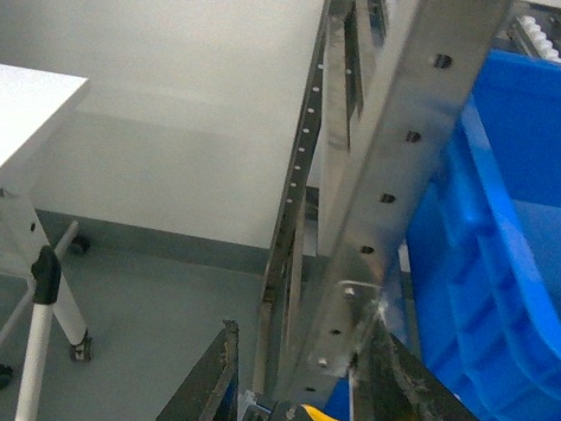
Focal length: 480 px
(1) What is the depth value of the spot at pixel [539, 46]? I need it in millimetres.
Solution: It's 936 mm away.
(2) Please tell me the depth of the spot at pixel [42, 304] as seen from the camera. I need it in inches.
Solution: The spot at pixel [42, 304] sits about 32.0 in away.
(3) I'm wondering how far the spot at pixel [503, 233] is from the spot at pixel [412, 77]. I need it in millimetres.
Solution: My estimate is 104 mm.
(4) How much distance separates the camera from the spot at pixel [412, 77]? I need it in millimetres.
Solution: Close to 290 mm.
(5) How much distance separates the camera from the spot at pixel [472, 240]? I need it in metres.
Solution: Close to 0.306 m.
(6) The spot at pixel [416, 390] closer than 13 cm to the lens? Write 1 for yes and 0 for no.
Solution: 1
